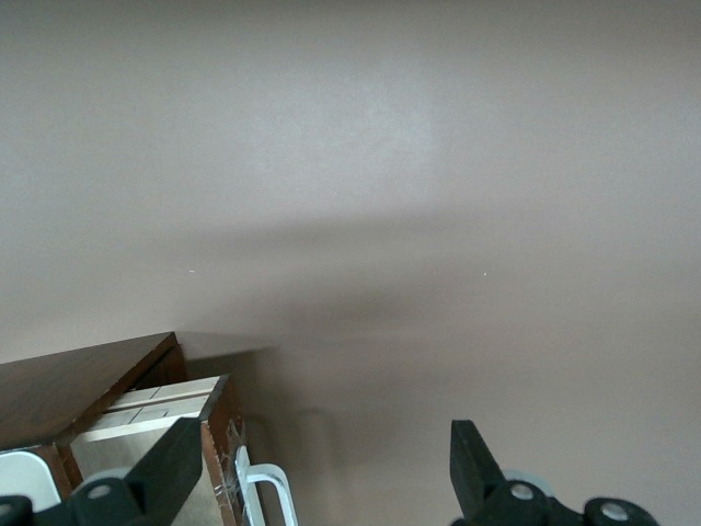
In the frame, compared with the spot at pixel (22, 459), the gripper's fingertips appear higher.
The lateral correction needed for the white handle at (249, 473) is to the left.
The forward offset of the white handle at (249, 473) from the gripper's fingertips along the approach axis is 0.173 m.
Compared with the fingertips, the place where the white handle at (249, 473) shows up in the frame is lower.
